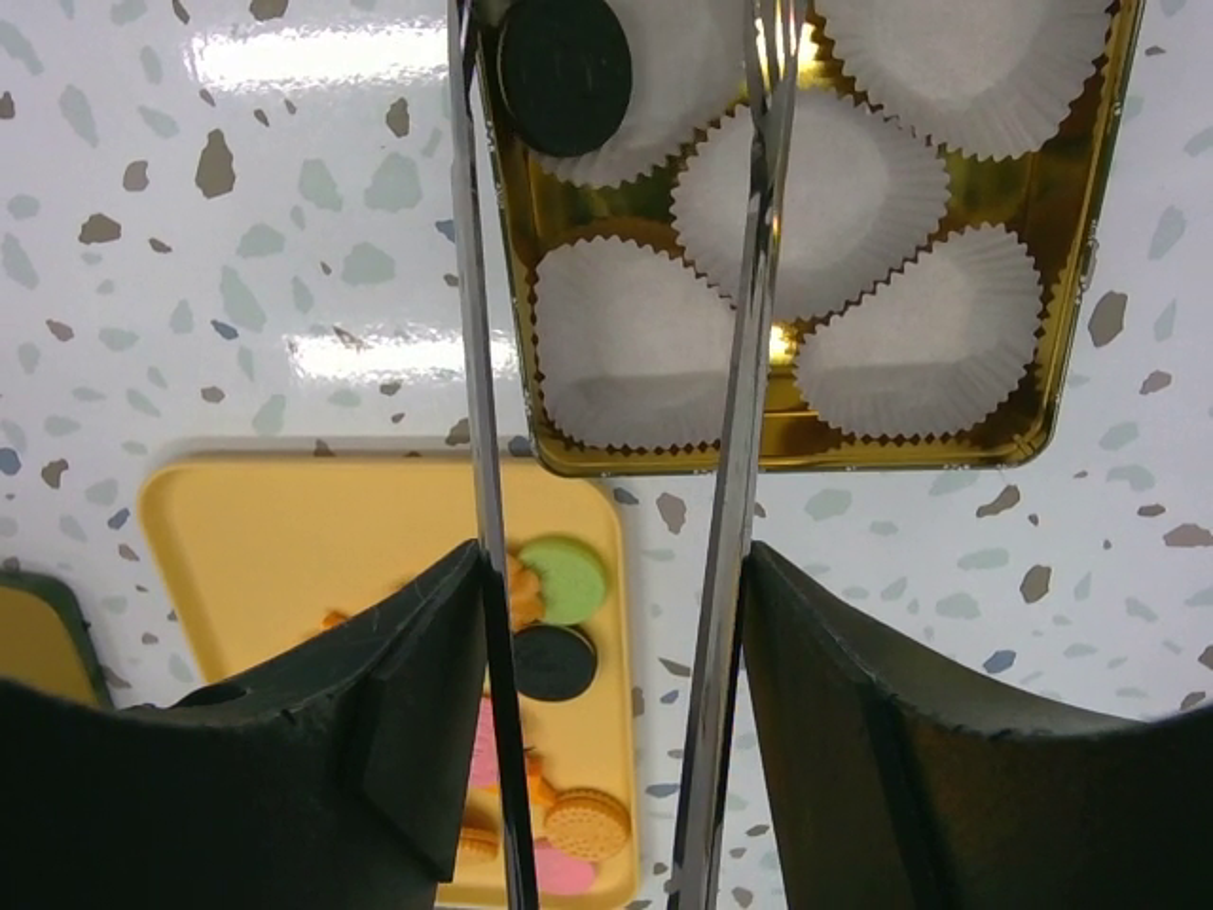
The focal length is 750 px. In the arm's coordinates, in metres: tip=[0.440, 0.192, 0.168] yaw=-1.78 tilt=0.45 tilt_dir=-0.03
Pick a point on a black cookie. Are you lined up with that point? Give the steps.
Black cookie: at (563, 72)
Spot straight below the gripper: (652, 354)
Gap right in the image: about -0.026 m
Gap up in the image: about 0.093 m
Image right, in the arm's axes = (cos(yaw), sin(yaw)) = (cos(-1.78), sin(-1.78)) = (-0.208, -0.978)
Image up, in the arm's axes = (-sin(yaw), cos(yaw)) = (0.978, -0.208)
Move = gap right * image right + gap up * image up = -0.026 * (-0.208, -0.978) + 0.093 * (0.978, -0.208) = (0.096, 0.006) m
Target = tip + move = (0.440, 0.192) + (0.096, 0.006) = (0.536, 0.198) m
Distance to move = sqrt(0.096^2 + 0.006^2) = 0.096 m
Lined up (within 0.02 m)? 0.096 >= 0.02, so no
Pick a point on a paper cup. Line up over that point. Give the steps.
Paper cup: at (643, 86)
Spot straight below the gripper: (652, 354)
Gap right in the image: about -0.003 m
Gap up in the image: about 0.089 m
Image right, in the arm's axes = (cos(yaw), sin(yaw)) = (cos(-1.78), sin(-1.78)) = (-0.208, -0.978)
Image up, in the arm's axes = (-sin(yaw), cos(yaw)) = (0.978, -0.208)
Move = gap right * image right + gap up * image up = -0.003 * (-0.208, -0.978) + 0.089 * (0.978, -0.208) = (0.088, -0.016) m
Target = tip + move = (0.440, 0.192) + (0.088, -0.016) = (0.528, 0.176) m
Distance to move = sqrt(0.088^2 + (-0.016)^2) = 0.089 m
Lined up already (within 0.02 m)? 0.089 >= 0.02, so no
